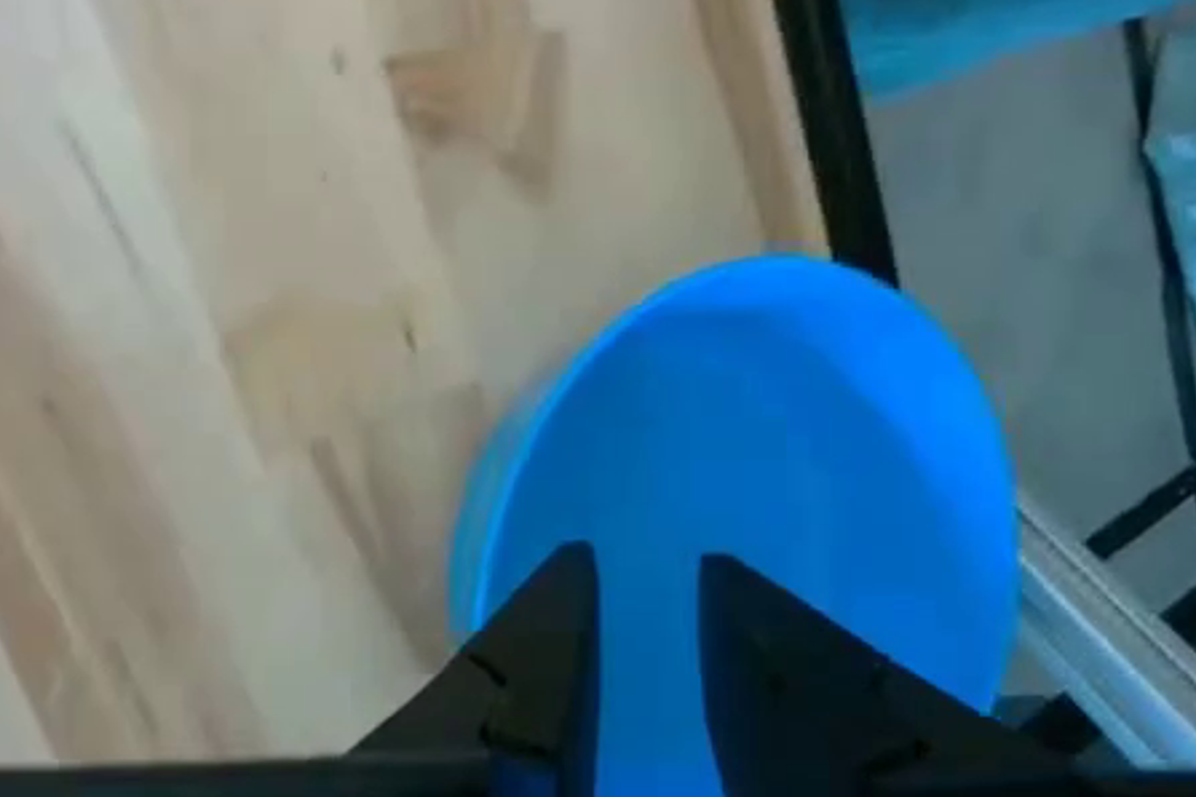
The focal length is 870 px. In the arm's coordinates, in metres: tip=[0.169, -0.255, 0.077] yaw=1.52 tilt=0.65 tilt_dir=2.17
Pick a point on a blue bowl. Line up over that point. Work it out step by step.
Blue bowl: pixel (766, 429)
Going straight down, the gripper lands at: (449, 543)
Offset right in the image ~ 0.069 m
Offset up in the image ~ 0.023 m
Image right, in the arm's axes = (cos(yaw), sin(yaw)) = (cos(1.52), sin(1.52)) = (0.051, 0.999)
Image up, in the arm's axes = (-sin(yaw), cos(yaw)) = (-0.999, 0.051)
Move = offset right * image right + offset up * image up = 0.069 * (0.051, 0.999) + 0.023 * (-0.999, 0.051) = (-0.019, 0.070) m
Goal = tip + move = (0.169, -0.255) + (-0.019, 0.070) = (0.150, -0.185) m
Distance to move = sqrt((-0.019)**2 + 0.070**2) = 0.073 m
Lined up before moving (within 0.02 m)? 0.073 >= 0.02, so no
